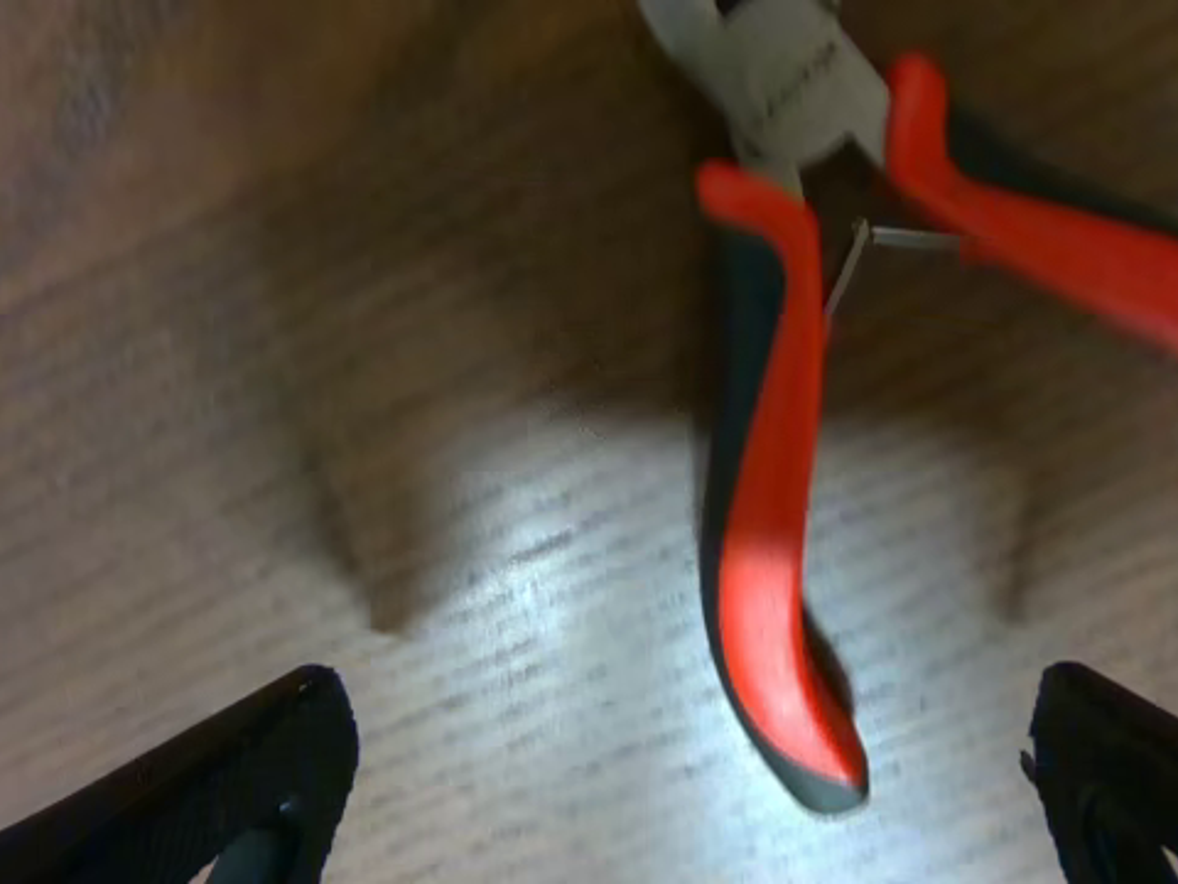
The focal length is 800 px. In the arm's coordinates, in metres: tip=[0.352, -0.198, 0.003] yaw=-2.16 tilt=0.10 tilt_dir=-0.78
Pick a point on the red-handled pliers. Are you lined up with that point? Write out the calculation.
Red-handled pliers: pixel (769, 57)
Where the gripper would land: (674, 662)
Error right in the picture ≈ 0.009 m
Error up in the picture ≈ 0.073 m
Picture right, in the arm's axes = (cos(yaw), sin(yaw)) = (cos(-2.16), sin(-2.16)) = (-0.556, -0.831)
Picture up, in the arm's axes = (-sin(yaw), cos(yaw)) = (0.831, -0.556)
Move = error right × picture right + error up × picture up = 0.009 × (-0.556, -0.831) + 0.073 × (0.831, -0.556) = (0.056, -0.048) m
Target = tip + move = (0.352, -0.198) + (0.056, -0.048) = (0.408, -0.246) m
Distance to move = √(0.056² + (-0.048)²) = 0.074 m
Lined up (within 0.02 m)? 0.074 ≥ 0.02, so no
